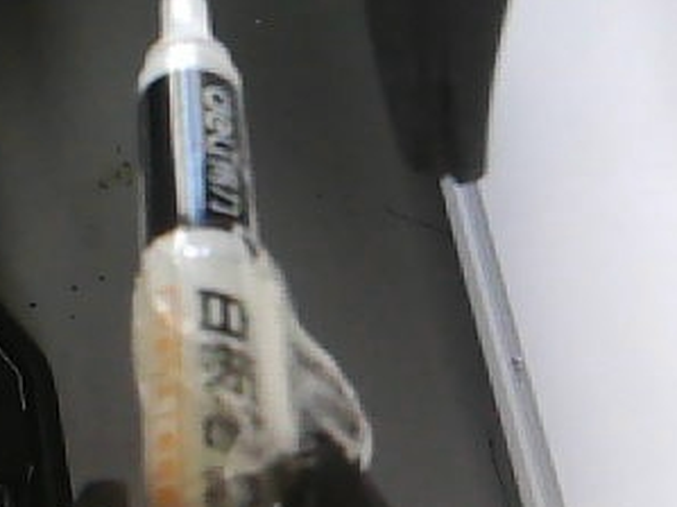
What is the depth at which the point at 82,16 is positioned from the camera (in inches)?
44.34

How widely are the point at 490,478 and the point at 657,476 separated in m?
0.681

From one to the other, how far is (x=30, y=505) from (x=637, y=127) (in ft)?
2.229

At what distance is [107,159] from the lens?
42.94 inches

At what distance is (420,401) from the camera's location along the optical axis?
1.068 meters

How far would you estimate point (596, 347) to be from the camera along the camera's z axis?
416mm

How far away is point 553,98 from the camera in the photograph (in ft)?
1.416

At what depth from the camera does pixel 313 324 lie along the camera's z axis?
1.073 m

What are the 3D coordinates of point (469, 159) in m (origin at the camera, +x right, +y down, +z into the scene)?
(0.016, -0.012, 0.145)

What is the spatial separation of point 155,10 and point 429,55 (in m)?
1.054

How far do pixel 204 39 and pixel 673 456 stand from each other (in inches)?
10.87

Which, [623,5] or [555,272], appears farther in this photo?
[555,272]

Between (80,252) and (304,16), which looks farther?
(304,16)

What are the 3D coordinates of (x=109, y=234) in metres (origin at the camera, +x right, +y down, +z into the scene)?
(-0.222, -0.019, 1.070)

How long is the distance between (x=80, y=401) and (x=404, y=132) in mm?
928

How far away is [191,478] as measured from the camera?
115 mm

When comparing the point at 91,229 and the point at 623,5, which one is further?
the point at 91,229

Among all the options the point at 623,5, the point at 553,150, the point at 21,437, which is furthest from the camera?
the point at 21,437

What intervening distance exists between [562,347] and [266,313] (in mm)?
318

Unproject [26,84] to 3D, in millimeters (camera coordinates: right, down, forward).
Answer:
(-314, -171, 1100)

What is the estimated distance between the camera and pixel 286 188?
3.625 feet

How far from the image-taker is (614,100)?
401 mm

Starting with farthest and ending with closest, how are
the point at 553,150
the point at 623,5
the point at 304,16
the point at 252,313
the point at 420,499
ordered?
the point at 304,16
the point at 420,499
the point at 553,150
the point at 623,5
the point at 252,313
